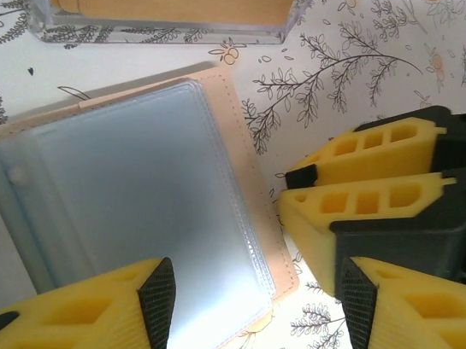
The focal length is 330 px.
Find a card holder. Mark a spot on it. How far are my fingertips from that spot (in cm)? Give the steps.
Where the fingertips would meet: pixel (258, 273), depth ≈ 9.4 cm
Card holder: pixel (126, 181), depth ≈ 11.0 cm
Forward = object depth - fingertip depth = 11.0 - 9.4 = 1.6 cm
Right of the fingertips ≈ -4.3 cm
Down from the fingertips ≈ -2.4 cm
Straight-line distance = √(forward² + right² + down²) = √(1.6² + (-4.3)² + (-2.4)²) = 5.2 cm
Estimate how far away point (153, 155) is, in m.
0.12
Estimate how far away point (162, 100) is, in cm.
12.0
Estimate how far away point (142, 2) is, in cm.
11.3
